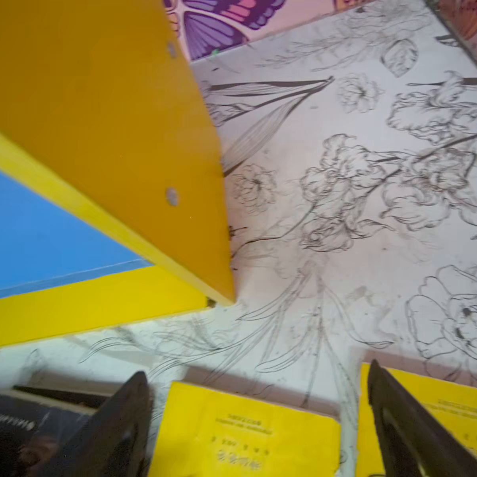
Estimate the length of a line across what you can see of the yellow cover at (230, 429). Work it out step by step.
True span ≈ 14.8 cm
Endpoints: (159, 429), (340, 429)
Apparent span = 340 - 159 = 181 px
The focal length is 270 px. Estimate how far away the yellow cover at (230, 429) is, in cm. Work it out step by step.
Depth = focal length × true span / apparent span = 270 × 14.8 / 181 = 22.1 cm
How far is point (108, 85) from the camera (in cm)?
12.2
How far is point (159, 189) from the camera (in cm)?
15.1
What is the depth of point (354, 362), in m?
0.231
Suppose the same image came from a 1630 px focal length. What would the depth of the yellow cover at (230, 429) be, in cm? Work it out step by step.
Depth = focal length × true span / apparent span = 1630 × 14.8 / 181 = 133.3 cm
